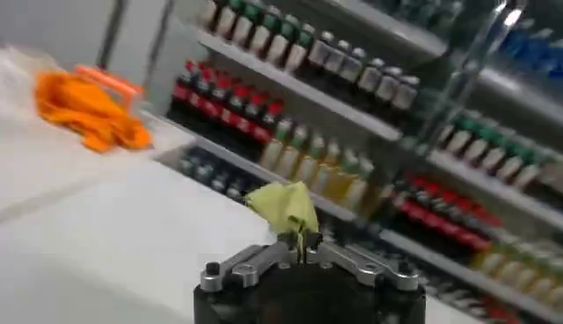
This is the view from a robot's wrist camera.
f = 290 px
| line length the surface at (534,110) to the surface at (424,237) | 639 millimetres |
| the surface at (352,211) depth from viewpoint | 1158 millimetres |
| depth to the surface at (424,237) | 1187 millimetres |
